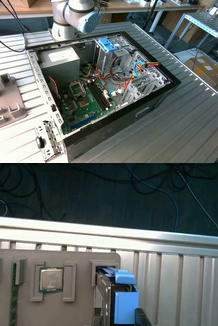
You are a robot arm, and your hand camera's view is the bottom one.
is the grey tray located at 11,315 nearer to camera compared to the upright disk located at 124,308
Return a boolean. False
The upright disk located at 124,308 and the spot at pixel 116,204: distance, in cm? approx 105.9 cm
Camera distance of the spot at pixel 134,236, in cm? I'd estimate 33.0 cm.
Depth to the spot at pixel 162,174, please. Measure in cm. Close to 121.1 cm.
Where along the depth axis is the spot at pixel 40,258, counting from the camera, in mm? It's about 301 mm away.
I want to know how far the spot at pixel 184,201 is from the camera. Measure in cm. Estimated at 122.2 cm.
